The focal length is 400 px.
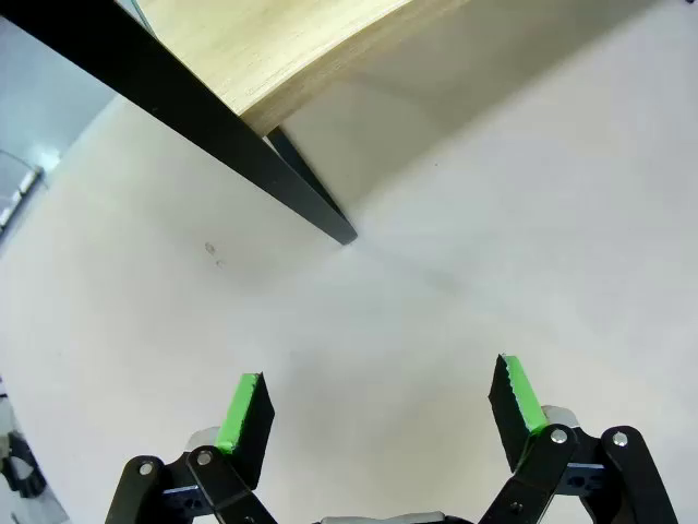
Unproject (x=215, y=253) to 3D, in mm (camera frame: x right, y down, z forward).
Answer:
(-94, -10, 263)

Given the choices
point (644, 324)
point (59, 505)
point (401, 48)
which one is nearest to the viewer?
point (644, 324)

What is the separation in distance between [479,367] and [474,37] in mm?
229

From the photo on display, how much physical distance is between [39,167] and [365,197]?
0.345m

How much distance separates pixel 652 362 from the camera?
0.675 feet

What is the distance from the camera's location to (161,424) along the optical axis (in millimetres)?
260

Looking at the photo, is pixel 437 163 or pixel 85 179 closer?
pixel 437 163

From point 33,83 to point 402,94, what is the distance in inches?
16.33

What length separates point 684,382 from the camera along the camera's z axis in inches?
7.82

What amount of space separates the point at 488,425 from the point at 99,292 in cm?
30.7

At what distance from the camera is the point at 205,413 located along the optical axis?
0.836 feet

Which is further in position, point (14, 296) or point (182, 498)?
point (14, 296)

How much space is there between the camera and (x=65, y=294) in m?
0.288

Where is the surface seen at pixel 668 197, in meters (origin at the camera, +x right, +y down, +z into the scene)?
(0.223, -0.050, 0.212)

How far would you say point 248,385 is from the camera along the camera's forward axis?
0.123m

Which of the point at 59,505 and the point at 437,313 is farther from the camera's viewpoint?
the point at 59,505

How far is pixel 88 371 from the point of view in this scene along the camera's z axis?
0.908 ft

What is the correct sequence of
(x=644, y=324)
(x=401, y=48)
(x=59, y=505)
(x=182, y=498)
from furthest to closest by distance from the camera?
1. (x=59, y=505)
2. (x=401, y=48)
3. (x=644, y=324)
4. (x=182, y=498)

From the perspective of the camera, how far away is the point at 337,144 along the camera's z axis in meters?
0.255

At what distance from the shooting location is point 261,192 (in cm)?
26.2

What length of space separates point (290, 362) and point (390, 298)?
76 mm

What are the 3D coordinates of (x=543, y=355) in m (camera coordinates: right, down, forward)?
(0.119, 0.054, 0.221)

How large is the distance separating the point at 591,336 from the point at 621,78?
0.193 meters
